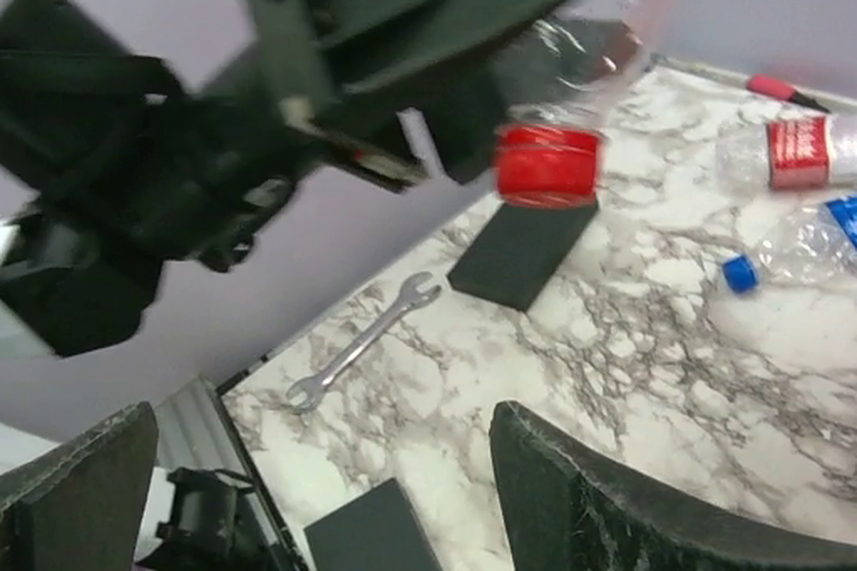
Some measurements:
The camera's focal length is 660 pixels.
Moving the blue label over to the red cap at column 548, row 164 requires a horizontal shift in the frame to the left.
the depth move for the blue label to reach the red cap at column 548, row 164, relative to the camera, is closer
